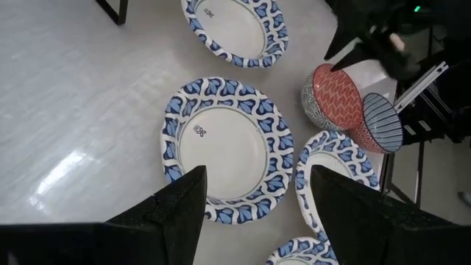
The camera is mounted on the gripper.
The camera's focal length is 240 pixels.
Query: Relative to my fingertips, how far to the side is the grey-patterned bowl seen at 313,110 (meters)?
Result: 0.112 m right
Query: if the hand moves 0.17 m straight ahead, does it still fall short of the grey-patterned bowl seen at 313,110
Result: yep
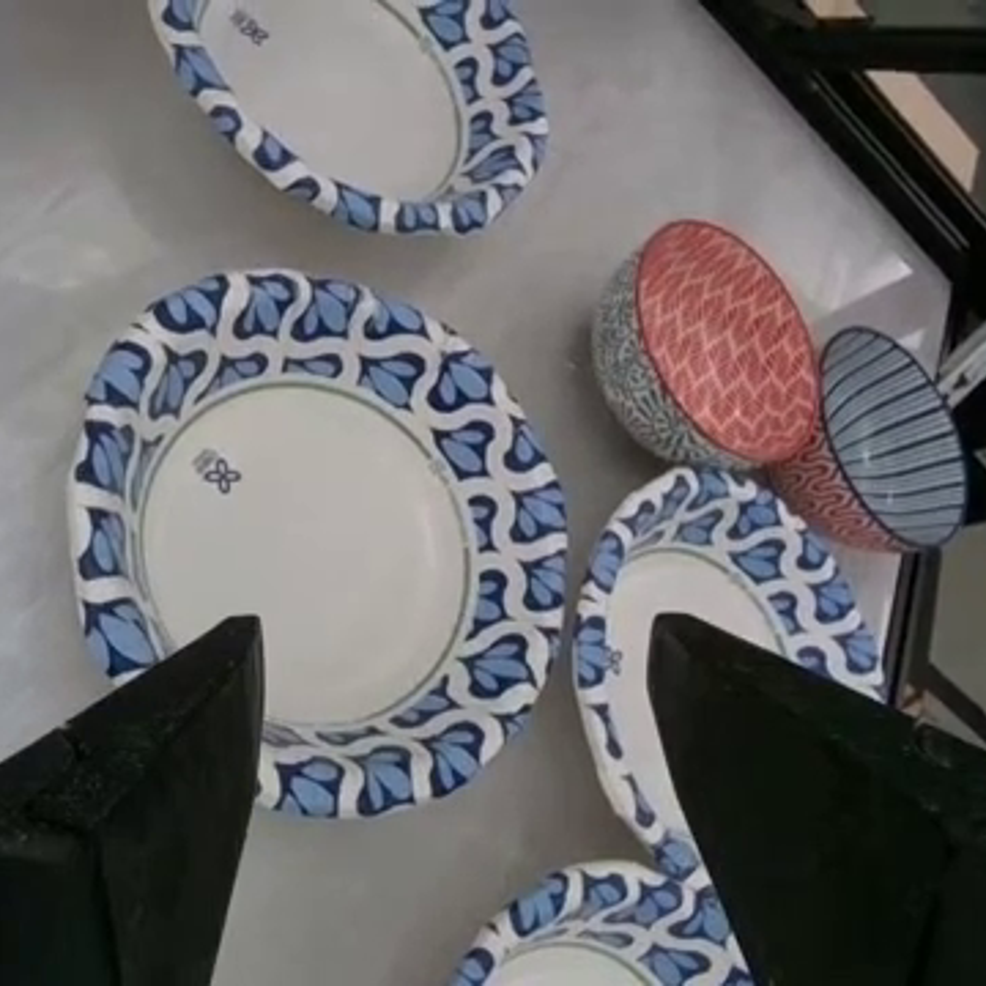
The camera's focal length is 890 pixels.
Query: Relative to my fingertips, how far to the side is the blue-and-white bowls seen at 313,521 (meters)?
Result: 0.035 m left
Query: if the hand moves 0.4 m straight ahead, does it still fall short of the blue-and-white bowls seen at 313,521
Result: nope
